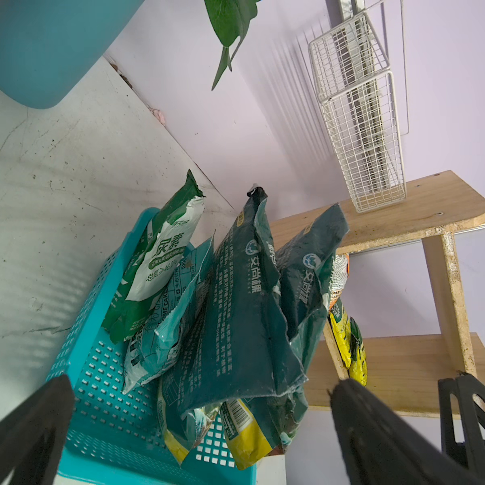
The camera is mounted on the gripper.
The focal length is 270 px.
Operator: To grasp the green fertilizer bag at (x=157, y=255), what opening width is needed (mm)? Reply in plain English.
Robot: My estimate is 52 mm.
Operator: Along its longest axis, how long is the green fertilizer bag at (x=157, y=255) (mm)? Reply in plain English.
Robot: It comes to about 210 mm.
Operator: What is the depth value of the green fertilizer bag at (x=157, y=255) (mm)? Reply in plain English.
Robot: Around 283 mm.
